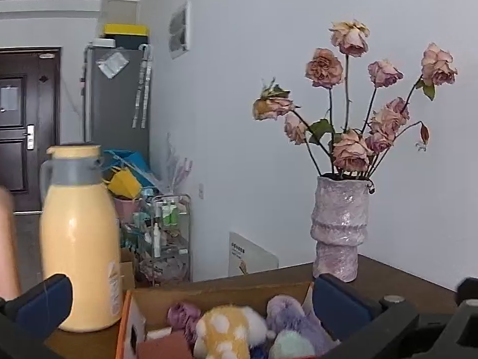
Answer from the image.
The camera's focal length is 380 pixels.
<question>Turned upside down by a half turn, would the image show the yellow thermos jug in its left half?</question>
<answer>no</answer>
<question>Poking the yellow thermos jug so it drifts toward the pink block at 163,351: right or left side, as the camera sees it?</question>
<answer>left</answer>
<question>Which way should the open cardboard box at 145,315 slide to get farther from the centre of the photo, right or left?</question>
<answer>left</answer>
